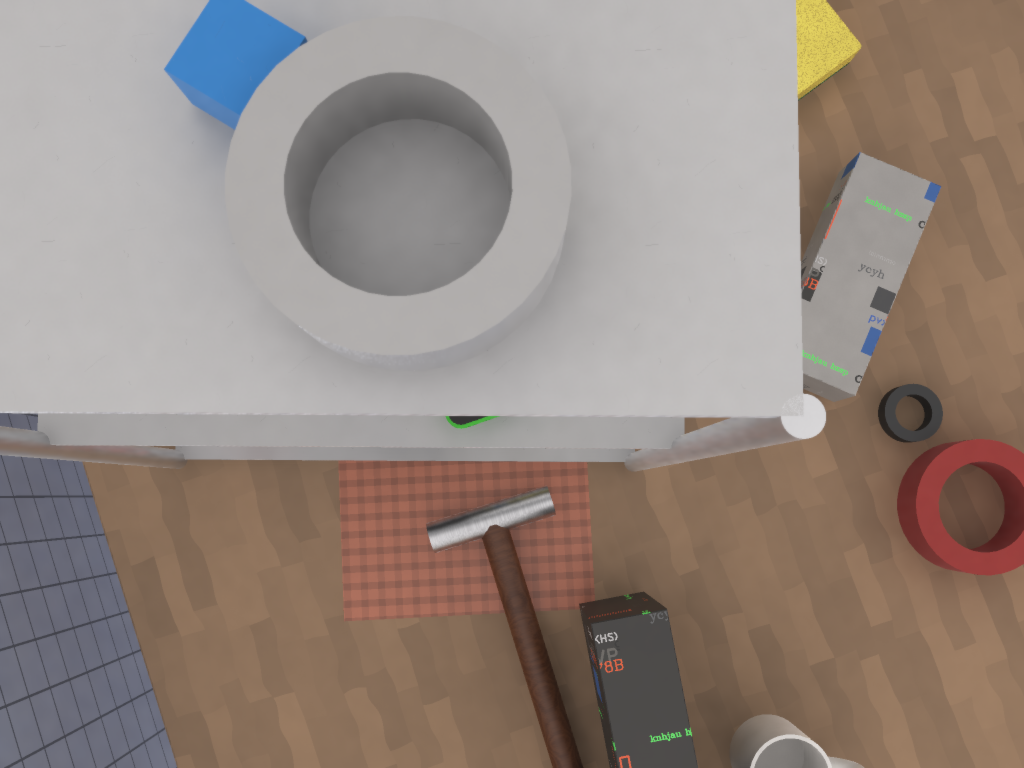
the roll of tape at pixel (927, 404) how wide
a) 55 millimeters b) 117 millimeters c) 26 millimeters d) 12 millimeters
a) 55 millimeters

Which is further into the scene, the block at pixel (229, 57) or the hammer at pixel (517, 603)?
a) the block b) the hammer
b) the hammer

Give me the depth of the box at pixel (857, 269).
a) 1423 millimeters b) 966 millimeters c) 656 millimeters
b) 966 millimeters

